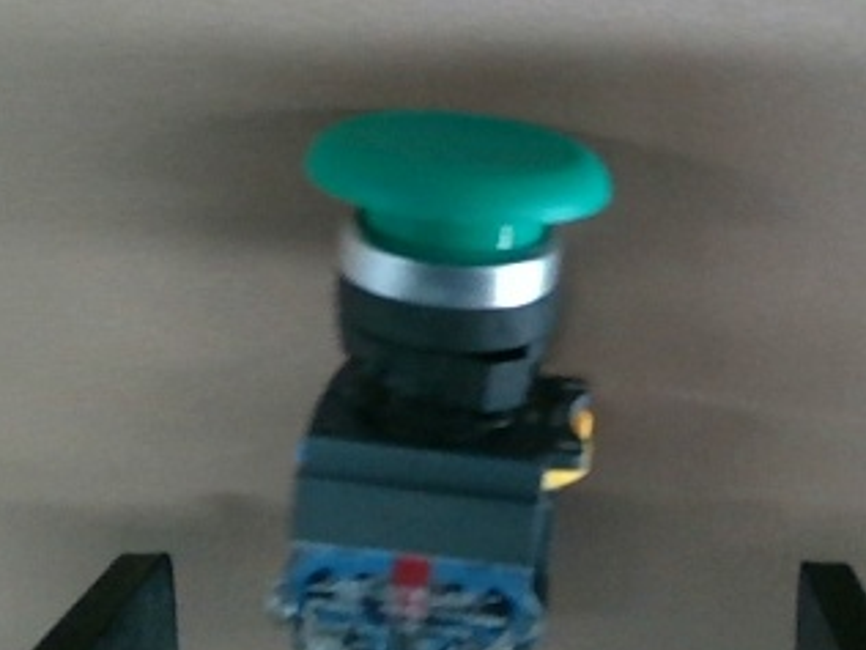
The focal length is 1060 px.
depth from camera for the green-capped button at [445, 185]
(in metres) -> Its depth is about 0.130 m.
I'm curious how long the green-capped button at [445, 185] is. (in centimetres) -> Approximately 3.8 cm.
